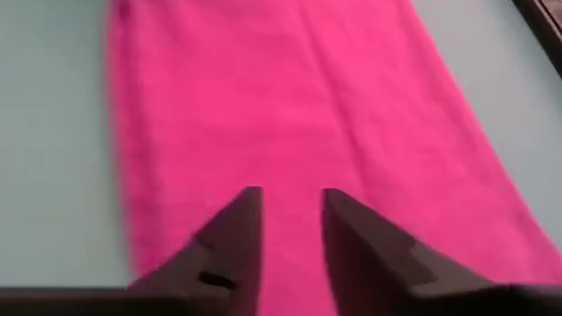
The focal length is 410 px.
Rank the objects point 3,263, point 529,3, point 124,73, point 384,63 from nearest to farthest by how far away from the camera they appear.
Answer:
point 3,263
point 124,73
point 384,63
point 529,3

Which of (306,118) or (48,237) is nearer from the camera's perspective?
(48,237)

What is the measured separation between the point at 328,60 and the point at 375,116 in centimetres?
4.8

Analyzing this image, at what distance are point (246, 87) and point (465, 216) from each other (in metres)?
0.149

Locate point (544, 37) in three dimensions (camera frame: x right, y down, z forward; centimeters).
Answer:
(24.5, -11.3, 39.3)

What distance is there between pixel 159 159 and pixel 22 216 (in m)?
0.062

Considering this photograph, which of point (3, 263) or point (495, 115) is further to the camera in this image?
point (495, 115)

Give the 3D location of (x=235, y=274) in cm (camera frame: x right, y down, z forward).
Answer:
(-0.7, 1.8, 6.4)

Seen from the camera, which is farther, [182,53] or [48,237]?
[182,53]

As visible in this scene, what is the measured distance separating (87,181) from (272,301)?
98mm

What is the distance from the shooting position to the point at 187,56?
0.743 feet

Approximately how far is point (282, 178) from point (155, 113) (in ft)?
0.237

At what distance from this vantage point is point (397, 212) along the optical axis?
0.758 ft

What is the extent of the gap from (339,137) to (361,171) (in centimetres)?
2.3

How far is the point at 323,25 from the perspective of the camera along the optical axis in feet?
0.935

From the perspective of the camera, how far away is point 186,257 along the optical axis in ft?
0.221

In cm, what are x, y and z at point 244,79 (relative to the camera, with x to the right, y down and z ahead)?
(-2.1, -4.5, 23.3)

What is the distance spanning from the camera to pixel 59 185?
173mm

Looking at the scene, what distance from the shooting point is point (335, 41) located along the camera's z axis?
281 millimetres

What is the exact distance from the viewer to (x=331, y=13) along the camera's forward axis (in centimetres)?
29.7

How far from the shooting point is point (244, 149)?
8.31 inches

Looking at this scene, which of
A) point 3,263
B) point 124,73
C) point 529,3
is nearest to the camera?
point 3,263

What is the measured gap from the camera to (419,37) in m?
0.327
